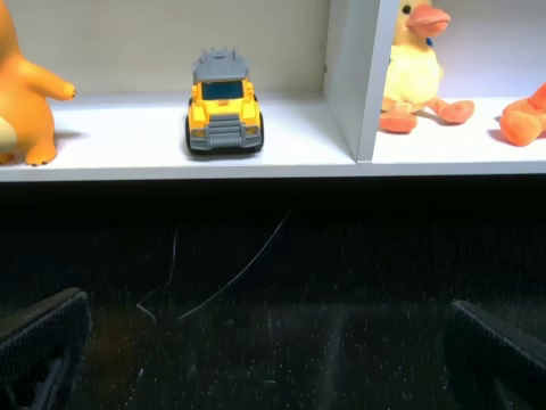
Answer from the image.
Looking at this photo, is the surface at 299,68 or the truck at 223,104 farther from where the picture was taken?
The surface at 299,68
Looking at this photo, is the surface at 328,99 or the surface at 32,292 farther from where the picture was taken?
The surface at 328,99
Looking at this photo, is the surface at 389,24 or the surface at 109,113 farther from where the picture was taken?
The surface at 109,113
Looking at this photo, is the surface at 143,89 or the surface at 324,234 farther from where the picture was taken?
The surface at 143,89
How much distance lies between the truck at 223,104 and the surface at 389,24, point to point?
About 12.9 cm
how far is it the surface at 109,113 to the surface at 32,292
About 19.8 cm
